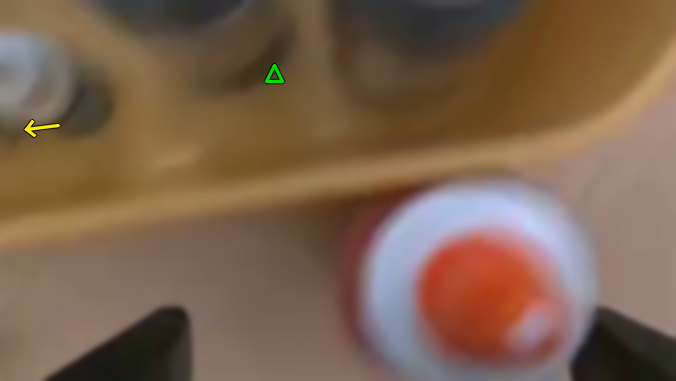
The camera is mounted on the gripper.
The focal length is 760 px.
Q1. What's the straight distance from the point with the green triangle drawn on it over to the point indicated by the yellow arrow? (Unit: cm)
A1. About 6.0 cm.

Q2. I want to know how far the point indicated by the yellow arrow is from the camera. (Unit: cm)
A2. It's 17.4 cm away.

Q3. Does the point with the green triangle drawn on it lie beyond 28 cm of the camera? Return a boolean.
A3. false

